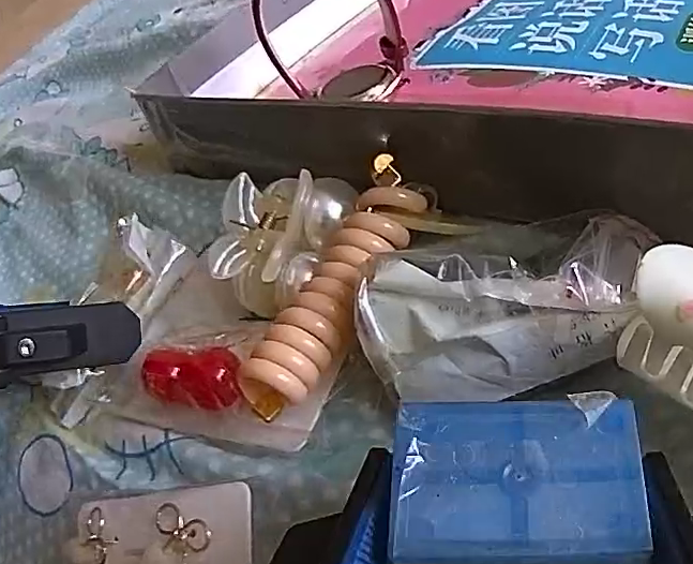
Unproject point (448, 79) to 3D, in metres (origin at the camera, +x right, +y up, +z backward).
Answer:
(0.036, 0.076, -0.238)

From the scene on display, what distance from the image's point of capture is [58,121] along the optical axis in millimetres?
407

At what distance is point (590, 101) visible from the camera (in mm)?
195

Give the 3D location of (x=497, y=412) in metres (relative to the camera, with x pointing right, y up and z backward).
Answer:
(0.025, -0.022, -0.105)

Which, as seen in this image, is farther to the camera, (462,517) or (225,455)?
(225,455)

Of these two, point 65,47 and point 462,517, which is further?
point 65,47

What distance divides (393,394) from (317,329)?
0.024m

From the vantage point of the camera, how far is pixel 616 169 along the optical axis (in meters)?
0.139

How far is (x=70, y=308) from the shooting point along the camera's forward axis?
18.5 cm

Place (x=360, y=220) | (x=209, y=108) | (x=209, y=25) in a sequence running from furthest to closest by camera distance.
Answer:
(x=209, y=25), (x=209, y=108), (x=360, y=220)

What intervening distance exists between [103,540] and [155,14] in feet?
1.527

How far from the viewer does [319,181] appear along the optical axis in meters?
0.191

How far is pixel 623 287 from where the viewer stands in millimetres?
131

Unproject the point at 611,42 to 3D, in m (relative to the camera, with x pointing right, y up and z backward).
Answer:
(0.094, 0.091, -0.220)

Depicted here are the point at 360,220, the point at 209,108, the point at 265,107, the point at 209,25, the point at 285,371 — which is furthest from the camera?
the point at 209,25

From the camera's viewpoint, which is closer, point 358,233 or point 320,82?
point 358,233

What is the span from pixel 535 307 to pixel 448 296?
19 mm

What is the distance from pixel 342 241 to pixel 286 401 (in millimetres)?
43

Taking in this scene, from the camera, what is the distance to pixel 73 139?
1.155 feet

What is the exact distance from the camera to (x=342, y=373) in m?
0.167

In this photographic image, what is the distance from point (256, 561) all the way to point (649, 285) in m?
0.102

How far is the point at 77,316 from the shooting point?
18.5 cm

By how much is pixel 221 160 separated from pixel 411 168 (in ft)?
0.295
